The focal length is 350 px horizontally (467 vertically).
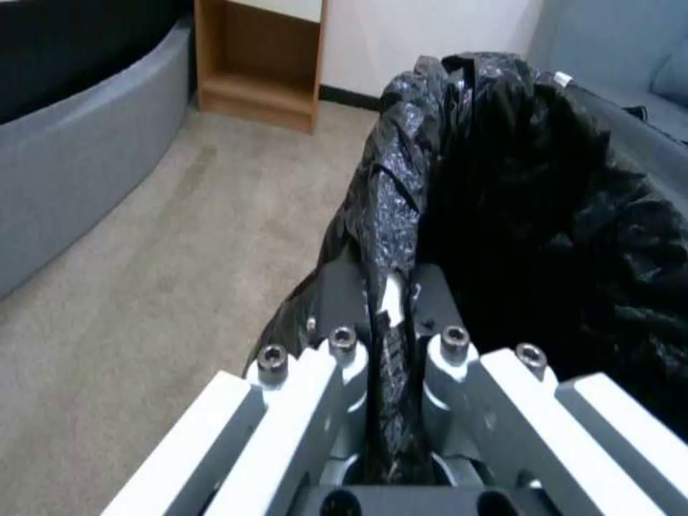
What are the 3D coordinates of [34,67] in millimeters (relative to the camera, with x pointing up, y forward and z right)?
(233, 570, -510)

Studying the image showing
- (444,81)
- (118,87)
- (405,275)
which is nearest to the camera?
(405,275)

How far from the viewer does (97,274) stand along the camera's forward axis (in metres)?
0.637

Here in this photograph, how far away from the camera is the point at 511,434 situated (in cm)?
6.9

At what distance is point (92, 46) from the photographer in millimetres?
692

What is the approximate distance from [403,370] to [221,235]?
0.746 m

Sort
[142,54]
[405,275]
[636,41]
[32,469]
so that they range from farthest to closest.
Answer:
[636,41] → [142,54] → [32,469] → [405,275]

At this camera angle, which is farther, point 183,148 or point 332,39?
point 332,39

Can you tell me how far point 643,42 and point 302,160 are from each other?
1.247 meters

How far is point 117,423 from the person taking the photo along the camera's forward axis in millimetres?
475

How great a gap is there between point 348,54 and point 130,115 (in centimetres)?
90.3

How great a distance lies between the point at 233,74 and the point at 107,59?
59.6 centimetres

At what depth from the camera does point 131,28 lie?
822 mm

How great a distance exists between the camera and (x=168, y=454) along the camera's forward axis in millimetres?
63

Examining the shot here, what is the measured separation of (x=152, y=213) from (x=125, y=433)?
0.427m

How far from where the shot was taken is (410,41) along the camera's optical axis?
1.403 metres

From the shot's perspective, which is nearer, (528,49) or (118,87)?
(118,87)

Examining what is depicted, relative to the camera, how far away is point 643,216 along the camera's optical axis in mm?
191

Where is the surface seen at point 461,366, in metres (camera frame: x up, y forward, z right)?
(-0.020, 0.086, 0.029)

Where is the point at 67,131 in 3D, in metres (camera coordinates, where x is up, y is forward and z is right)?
(0.167, 0.617, -0.494)

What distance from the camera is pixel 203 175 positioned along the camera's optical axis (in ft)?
3.032

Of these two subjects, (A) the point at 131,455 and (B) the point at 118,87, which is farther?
(B) the point at 118,87

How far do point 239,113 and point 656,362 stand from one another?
1215 mm
